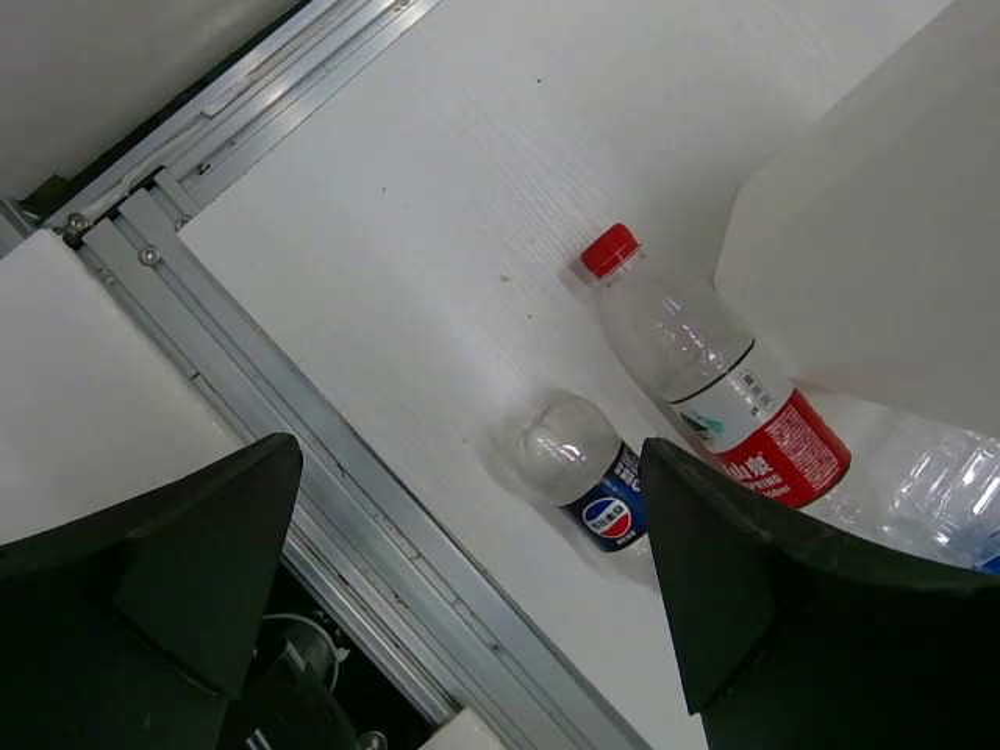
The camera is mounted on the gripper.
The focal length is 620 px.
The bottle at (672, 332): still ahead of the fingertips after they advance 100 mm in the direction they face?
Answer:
yep
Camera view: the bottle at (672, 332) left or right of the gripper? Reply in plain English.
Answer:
Measured against the claw, the bottle at (672, 332) lies right.
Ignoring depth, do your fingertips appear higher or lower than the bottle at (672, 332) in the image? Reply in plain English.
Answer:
In the image, the fingertips appear lower than the bottle at (672, 332).
